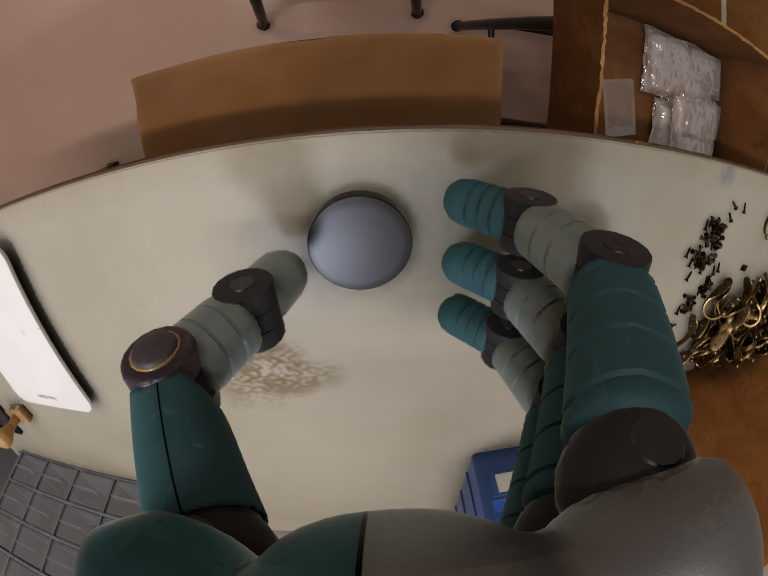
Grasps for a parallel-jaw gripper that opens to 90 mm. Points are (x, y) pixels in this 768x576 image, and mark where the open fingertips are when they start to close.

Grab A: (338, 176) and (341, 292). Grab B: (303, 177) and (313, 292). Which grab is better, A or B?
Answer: A

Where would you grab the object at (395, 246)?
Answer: [[293, 239], [426, 238]]

